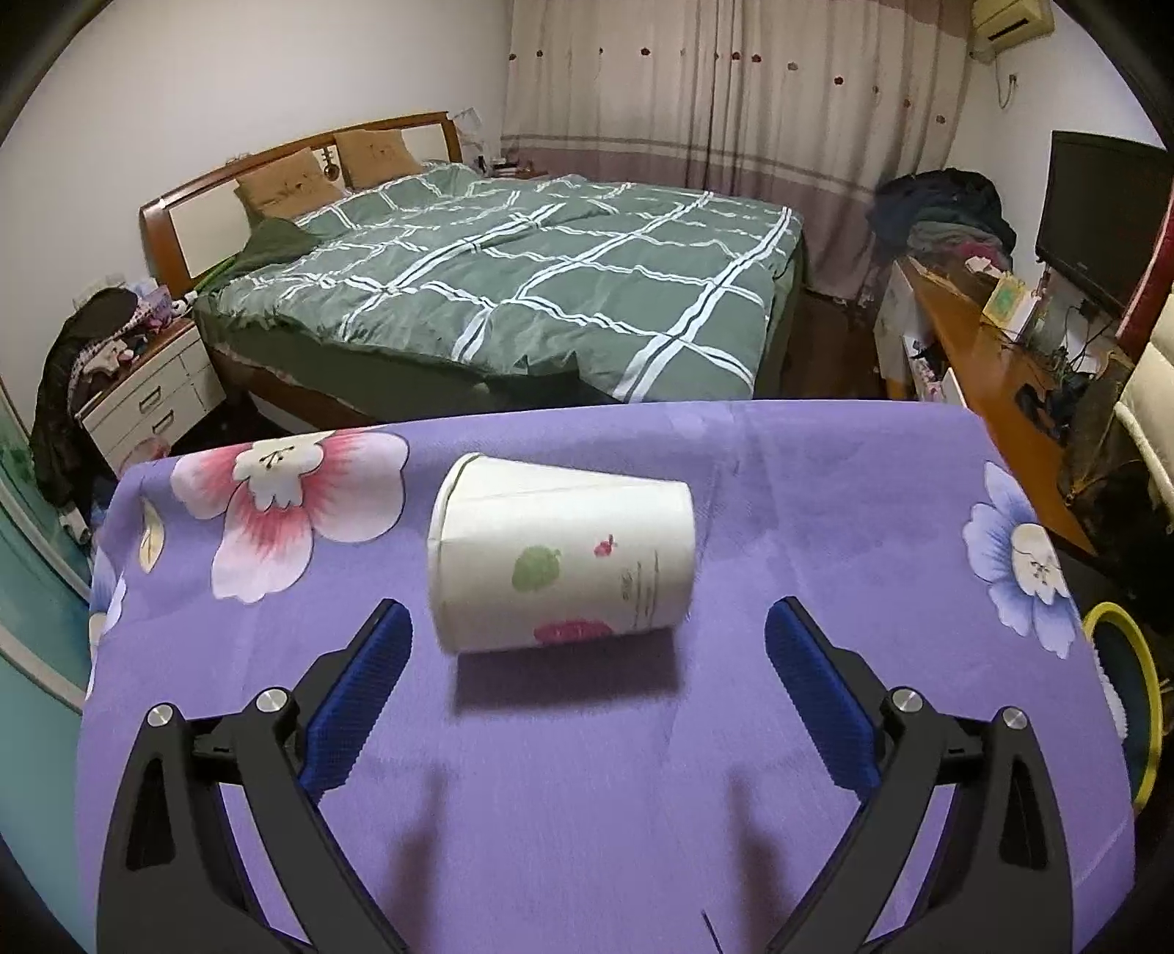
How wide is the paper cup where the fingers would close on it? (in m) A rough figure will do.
0.08 m
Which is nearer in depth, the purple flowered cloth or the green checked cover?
The purple flowered cloth
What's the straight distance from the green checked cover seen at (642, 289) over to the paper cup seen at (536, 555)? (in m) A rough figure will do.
0.77 m
